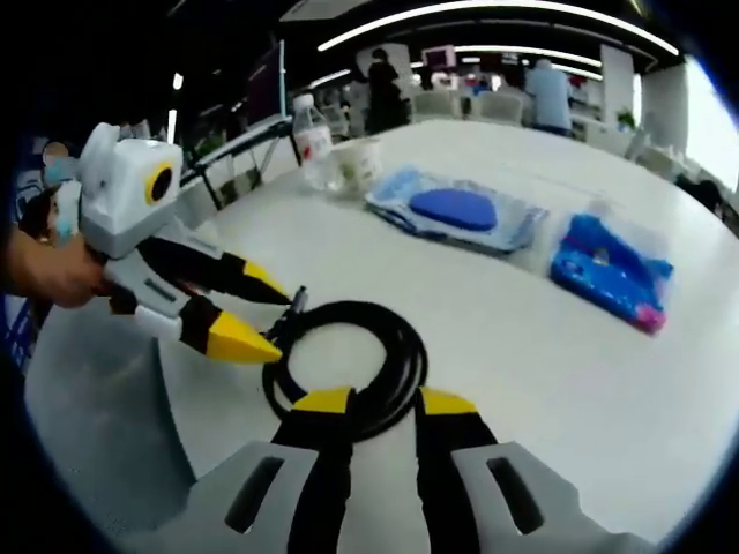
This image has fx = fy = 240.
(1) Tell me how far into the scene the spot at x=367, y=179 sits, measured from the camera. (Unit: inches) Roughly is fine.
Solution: 13 inches
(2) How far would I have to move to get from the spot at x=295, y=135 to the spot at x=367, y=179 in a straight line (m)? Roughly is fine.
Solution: 0.17 meters
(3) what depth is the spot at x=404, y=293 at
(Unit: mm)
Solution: 194 millimeters
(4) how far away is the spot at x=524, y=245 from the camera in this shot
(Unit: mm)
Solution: 184 millimeters
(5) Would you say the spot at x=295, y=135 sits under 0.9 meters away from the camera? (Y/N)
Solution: Y
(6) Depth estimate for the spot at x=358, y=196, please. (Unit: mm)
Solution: 343 millimeters
